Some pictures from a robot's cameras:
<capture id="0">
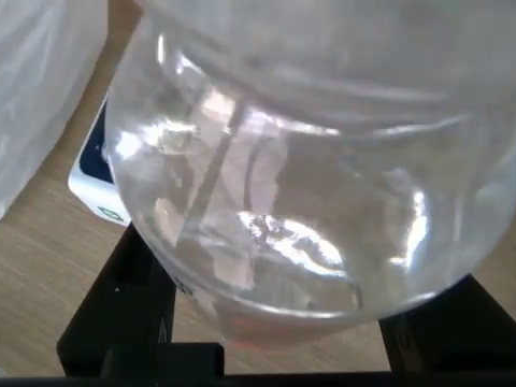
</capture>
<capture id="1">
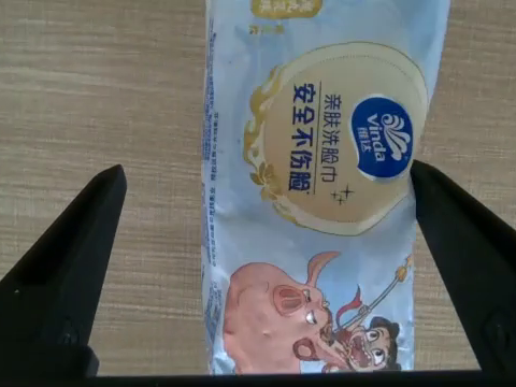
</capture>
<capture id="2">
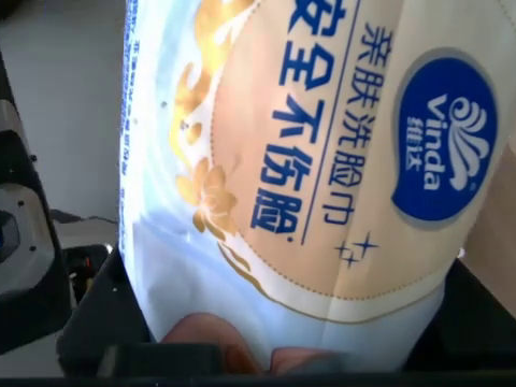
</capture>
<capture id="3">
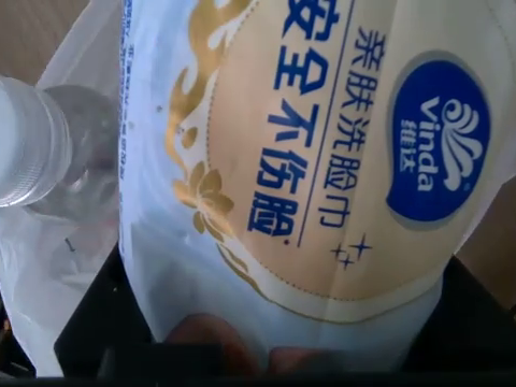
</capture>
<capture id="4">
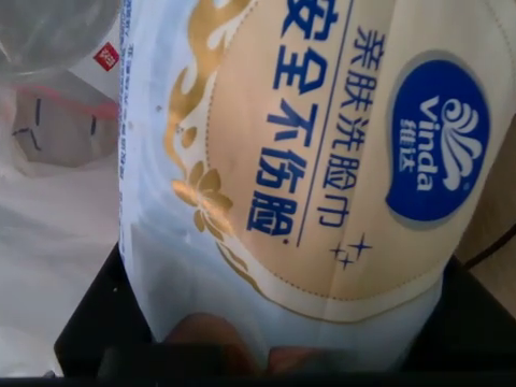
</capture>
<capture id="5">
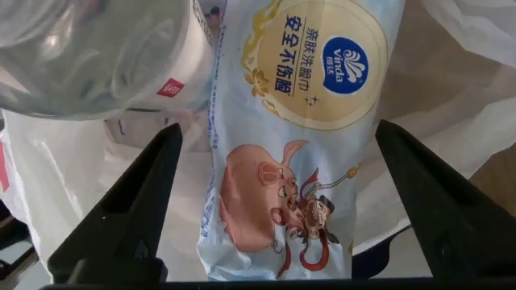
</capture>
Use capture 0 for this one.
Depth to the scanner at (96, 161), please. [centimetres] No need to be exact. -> 22
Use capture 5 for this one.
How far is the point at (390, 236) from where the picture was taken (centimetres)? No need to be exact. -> 19
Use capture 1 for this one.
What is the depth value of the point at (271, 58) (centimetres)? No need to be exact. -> 10
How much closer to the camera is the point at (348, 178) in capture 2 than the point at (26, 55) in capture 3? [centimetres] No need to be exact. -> 21
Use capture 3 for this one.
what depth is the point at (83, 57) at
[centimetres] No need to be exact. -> 18
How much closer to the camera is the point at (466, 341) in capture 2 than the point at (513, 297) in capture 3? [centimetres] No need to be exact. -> 23
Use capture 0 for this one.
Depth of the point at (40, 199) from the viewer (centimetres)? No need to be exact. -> 28
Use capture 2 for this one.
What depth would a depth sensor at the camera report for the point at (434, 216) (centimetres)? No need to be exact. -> 6
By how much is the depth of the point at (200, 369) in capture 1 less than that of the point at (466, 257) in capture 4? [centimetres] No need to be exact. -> 6
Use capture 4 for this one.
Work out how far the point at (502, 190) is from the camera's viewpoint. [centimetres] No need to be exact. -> 27
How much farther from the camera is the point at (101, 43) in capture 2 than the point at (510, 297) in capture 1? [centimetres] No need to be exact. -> 124
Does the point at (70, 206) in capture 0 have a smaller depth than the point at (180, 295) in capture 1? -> nope
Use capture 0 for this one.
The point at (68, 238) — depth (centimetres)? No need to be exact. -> 26
